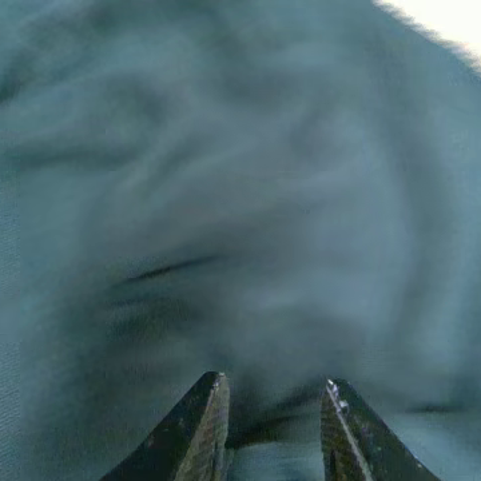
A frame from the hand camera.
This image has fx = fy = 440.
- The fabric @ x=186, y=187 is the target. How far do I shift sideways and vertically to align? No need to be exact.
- The in-plane displacement between the gripper axis and the fabric amounts to 4 centimetres to the left and 1 centimetre up.
